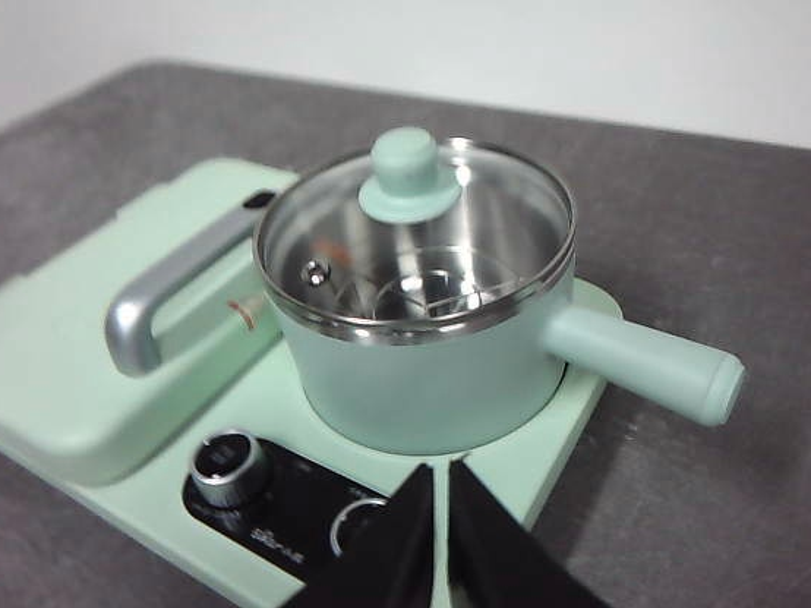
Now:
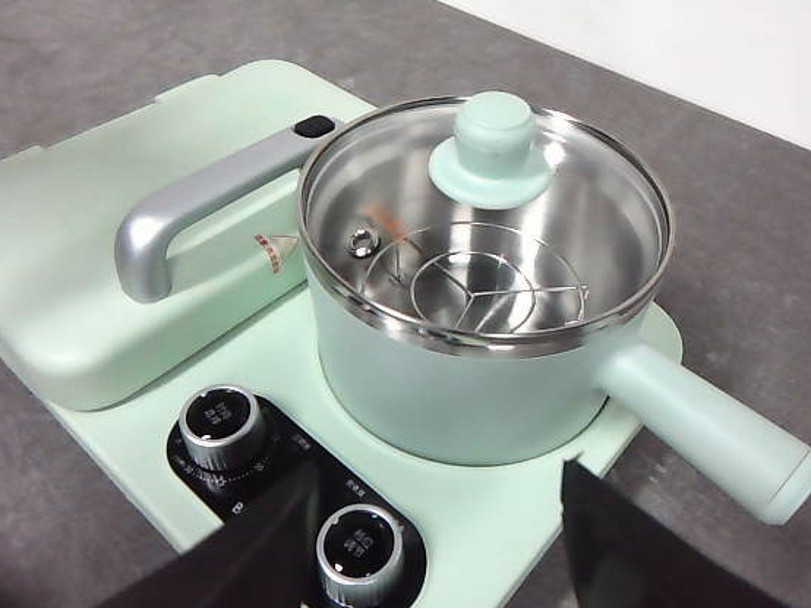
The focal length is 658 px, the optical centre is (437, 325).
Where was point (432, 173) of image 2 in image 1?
[364, 207]
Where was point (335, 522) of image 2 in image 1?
[343, 519]
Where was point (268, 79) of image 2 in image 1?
[213, 176]
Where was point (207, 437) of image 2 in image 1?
[216, 476]
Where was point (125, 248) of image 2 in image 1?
[114, 331]
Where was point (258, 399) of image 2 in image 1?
[256, 439]
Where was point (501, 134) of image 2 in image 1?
[409, 158]
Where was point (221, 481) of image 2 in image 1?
[238, 515]
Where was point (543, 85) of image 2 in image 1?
[461, 133]
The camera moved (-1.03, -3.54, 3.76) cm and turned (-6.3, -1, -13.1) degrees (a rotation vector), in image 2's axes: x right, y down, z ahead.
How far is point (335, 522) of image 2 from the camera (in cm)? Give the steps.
Same point in image 1: (343, 519)
Lens distortion: small
Without the rotation = (343, 519) rotated by (6.3, 1, 13.1) degrees = (324, 419)
Disparity in y = 419 - 522 = -103 px
Pixels from centre = 419 - 325 = 94 px
Depth = (focal length * move down - pixels from centre * move ahead) / disparity = (658 * (-3.54) - 94 * 3.76) / (-103) = (-2329.32 - 353.44) / (-103) = -2682.76 / (-103) = 26.0 cm
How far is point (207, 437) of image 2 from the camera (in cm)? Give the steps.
Same point in image 1: (216, 476)
Lens distortion: small
Without the rotation = (216, 476) rotated by (6.3, 1, 13.1) degrees = (212, 350)
Disparity in y = 350 - 437 = -87 px
Pixels from centre = 350 - 325 = 25 px
Depth = (focal length * move down - pixels from centre * move ahead) / disparity = (658 * (-3.54) - 25 * 3.76) / (-87) = (-2329.32 - 94) / (-87) = -2423.32 / (-87) = 27.9 cm
